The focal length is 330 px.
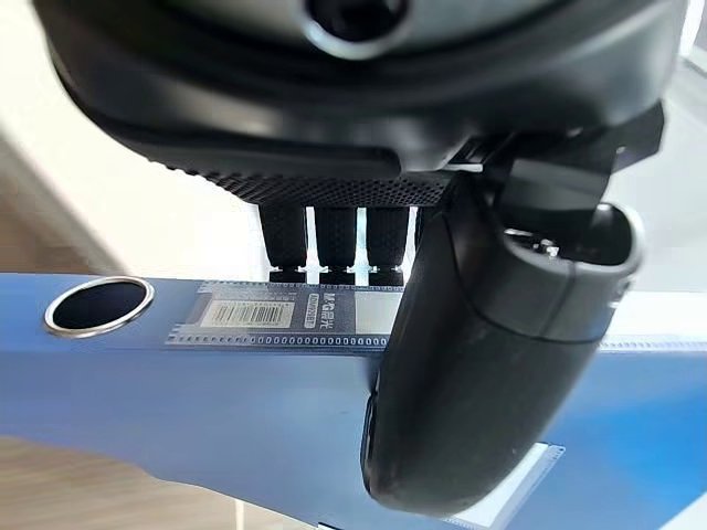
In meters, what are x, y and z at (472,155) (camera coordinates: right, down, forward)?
(0.018, -0.022, 0.060)

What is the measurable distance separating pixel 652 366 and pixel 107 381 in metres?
0.191

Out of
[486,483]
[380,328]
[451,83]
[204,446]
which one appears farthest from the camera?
[204,446]

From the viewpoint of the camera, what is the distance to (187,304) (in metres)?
0.114

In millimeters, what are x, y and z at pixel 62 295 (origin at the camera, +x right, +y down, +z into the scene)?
(-105, 6, 115)

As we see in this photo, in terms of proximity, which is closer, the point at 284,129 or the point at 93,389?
the point at 284,129

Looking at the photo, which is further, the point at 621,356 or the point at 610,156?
the point at 621,356

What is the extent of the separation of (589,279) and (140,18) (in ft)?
0.236

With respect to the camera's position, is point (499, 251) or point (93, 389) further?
point (93, 389)

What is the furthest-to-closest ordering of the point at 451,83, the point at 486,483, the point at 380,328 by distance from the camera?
the point at 380,328 → the point at 486,483 → the point at 451,83

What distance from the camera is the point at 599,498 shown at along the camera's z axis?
168 mm

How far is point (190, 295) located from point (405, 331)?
82 millimetres

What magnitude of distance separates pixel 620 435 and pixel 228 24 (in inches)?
7.02

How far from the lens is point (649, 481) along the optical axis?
158 millimetres

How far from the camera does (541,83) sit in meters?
0.047

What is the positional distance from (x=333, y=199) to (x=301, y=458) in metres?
0.102

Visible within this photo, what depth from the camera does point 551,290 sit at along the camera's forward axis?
0.054 metres

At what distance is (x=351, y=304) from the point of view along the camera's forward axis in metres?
0.113

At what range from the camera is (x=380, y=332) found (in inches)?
4.15

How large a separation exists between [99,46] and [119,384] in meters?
0.111

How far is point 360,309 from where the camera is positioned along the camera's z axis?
0.366 feet

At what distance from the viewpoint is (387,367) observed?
3.28 inches

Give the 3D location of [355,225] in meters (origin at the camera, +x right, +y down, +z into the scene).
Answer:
(-0.005, -0.018, 0.113)
